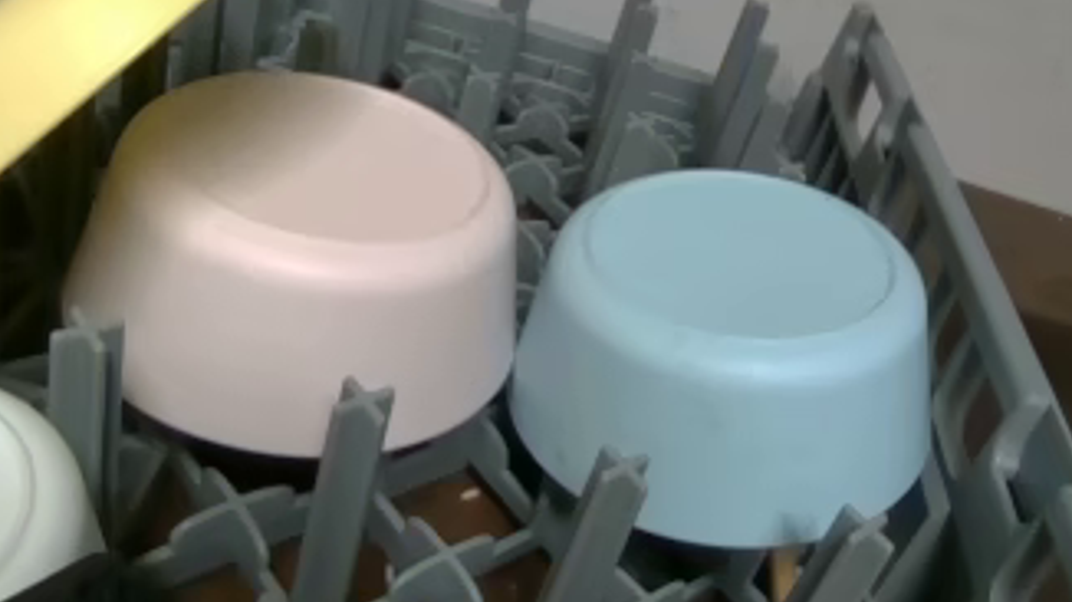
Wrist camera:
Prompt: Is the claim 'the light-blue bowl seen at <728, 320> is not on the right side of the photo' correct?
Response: no

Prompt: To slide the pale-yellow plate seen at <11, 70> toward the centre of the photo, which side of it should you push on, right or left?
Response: left

